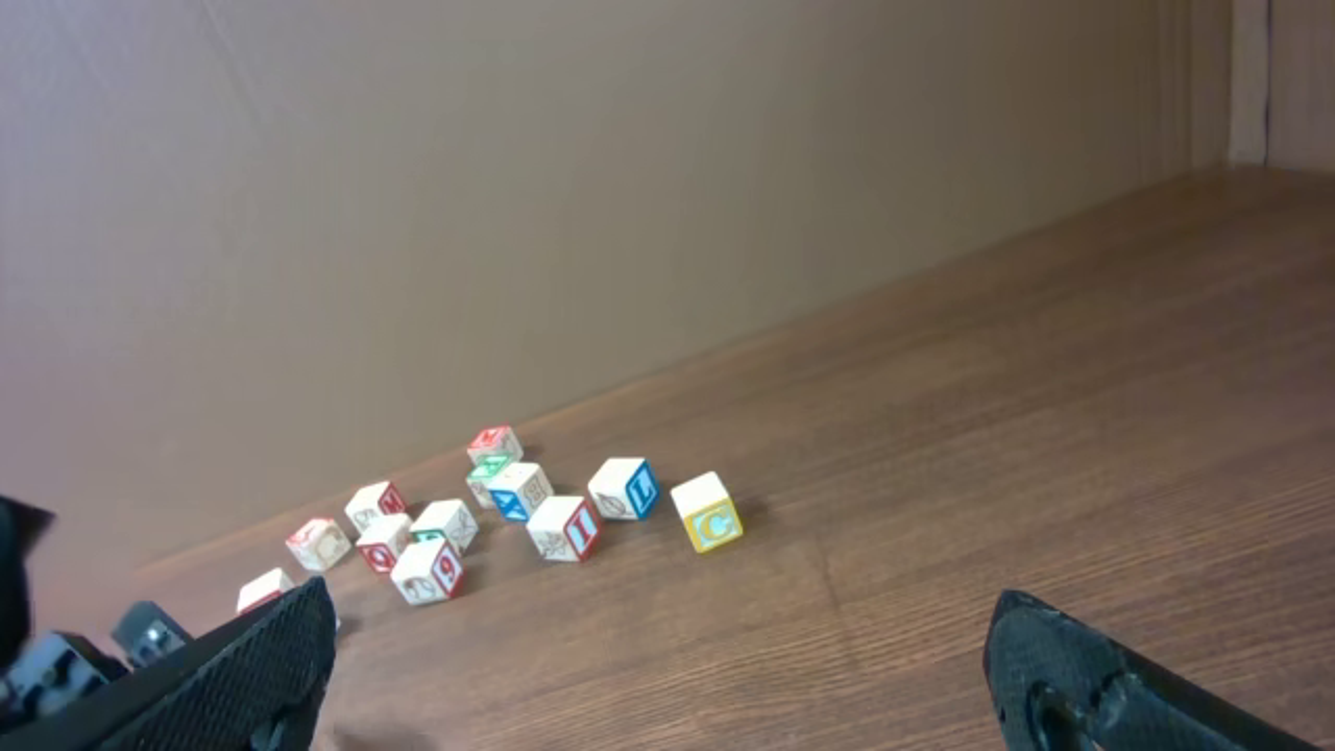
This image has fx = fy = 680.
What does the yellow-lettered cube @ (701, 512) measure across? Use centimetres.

Maybe 3.1 cm.

